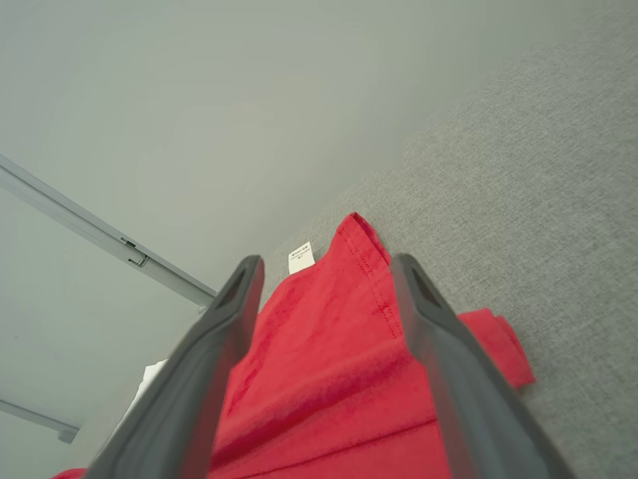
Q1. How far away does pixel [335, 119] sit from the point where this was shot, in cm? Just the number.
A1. 56.4

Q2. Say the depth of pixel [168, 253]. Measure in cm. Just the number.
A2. 73.2

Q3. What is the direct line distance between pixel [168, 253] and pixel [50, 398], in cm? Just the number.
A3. 75.7

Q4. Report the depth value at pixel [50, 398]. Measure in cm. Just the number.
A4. 101.1

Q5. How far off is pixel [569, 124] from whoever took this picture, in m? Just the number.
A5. 0.185

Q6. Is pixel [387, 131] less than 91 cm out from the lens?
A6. Yes

